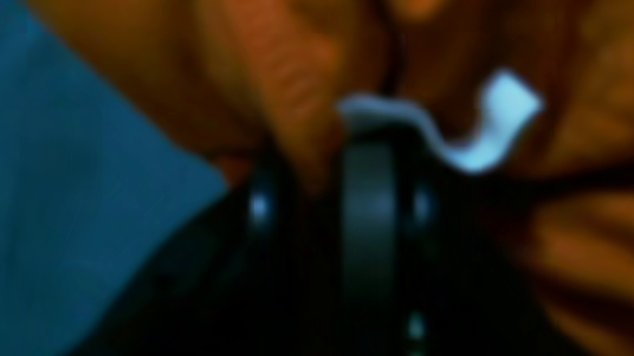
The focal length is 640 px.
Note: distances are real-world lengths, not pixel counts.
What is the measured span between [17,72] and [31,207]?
5.1 cm

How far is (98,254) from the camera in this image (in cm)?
24.0

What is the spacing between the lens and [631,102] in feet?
0.38

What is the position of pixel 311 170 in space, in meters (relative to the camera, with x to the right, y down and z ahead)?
(-0.001, -0.001, 0.104)

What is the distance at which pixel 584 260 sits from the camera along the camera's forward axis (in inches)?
4.78

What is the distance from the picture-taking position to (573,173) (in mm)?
123

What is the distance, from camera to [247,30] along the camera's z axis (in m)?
0.10

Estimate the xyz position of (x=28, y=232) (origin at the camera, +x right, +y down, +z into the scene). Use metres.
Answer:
(-0.113, 0.022, 0.257)

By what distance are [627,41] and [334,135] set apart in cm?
5.7

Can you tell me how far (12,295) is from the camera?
0.27 meters

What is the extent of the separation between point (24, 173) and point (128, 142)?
57 mm

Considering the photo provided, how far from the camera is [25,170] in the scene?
0.25 m

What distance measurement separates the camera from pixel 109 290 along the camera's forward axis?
0.24 m

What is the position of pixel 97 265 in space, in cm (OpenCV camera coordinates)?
(-8.1, 3.3, 24.1)

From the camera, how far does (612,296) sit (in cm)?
12.0
